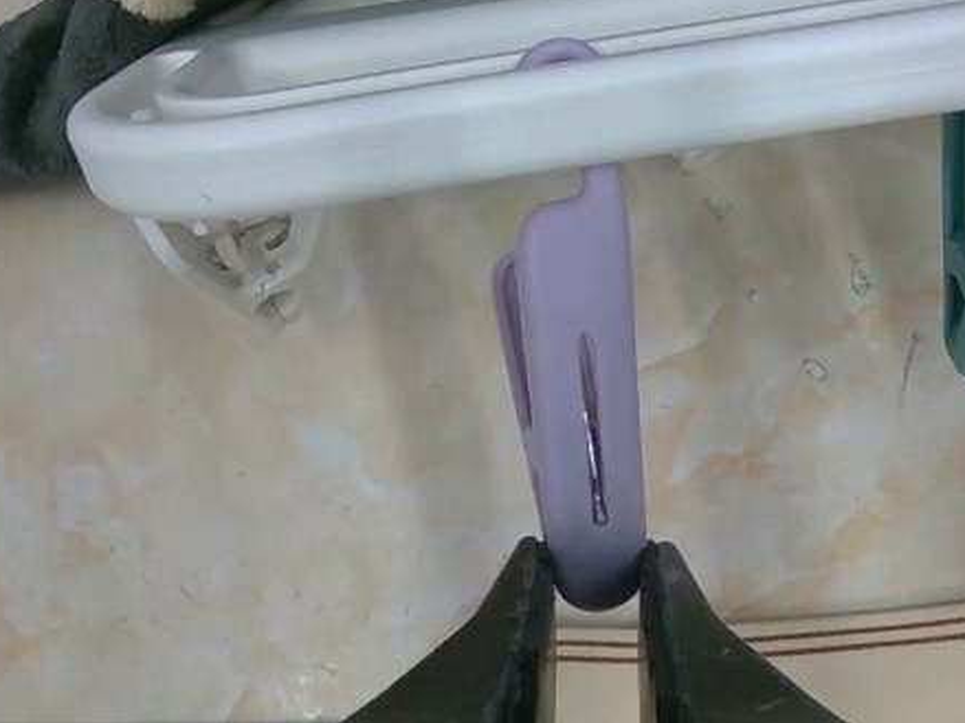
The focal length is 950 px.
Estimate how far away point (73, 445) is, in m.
0.24
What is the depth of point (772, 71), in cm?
11.6
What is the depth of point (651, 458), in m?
0.23
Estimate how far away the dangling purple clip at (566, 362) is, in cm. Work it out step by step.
Real size ≈ 5.7 cm
Endpoints: (557, 203), (581, 607)
Size in the image = √((581 − 557)² + (607 − 203)²) = 405 px
Distance = focal length × real size / size in the image = 950 × 5.7 / 405 = 13.4 cm
